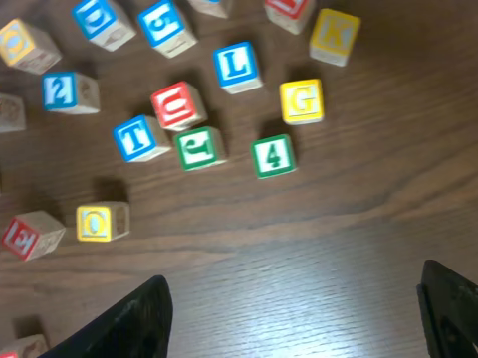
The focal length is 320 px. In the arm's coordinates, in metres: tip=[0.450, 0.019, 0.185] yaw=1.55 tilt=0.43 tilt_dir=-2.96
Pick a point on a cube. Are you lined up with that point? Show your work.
Cube: pixel (35, 232)
Going straight down, the gripper lands at: (306, 216)
Offset right in the image ~ -0.234 m
Offset up in the image ~ -0.015 m
Image right, in the arm's axes = (cos(yaw), sin(yaw)) = (cos(1.55), sin(1.55)) = (0.021, 1.000)
Image up, in the arm's axes = (-sin(yaw), cos(yaw)) = (-1.000, 0.021)
Move = offset right * image right + offset up * image up = -0.234 * (0.021, 1.000) + (-0.015) * (-1.000, 0.021) = (0.010, -0.234) m
Goal = tip + move = (0.450, 0.019) + (0.010, -0.234) = (0.460, -0.215) m
Distance to move = sqrt(0.010**2 + (-0.234)**2) = 0.234 m
Lined up (within 0.02 m)? 0.234 >= 0.02, so no
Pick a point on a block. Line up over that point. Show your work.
Block: pixel (336, 30)
Going straight down, the gripper lands at: (306, 216)
Offset right in the image ~ 0.023 m
Offset up in the image ~ 0.147 m
Image right, in the arm's axes = (cos(yaw), sin(yaw)) = (cos(1.55), sin(1.55)) = (0.021, 1.000)
Image up, in the arm's axes = (-sin(yaw), cos(yaw)) = (-1.000, 0.021)
Move = offset right * image right + offset up * image up = 0.023 * (0.021, 1.000) + 0.147 * (-1.000, 0.021) = (-0.147, 0.026) m
Goal = tip + move = (0.450, 0.019) + (-0.147, 0.026) = (0.303, 0.045) m
Distance to move = sqrt((-0.147)**2 + 0.026**2) = 0.149 m
Lined up to begin with (within 0.02 m)? 0.149 >= 0.02, so no
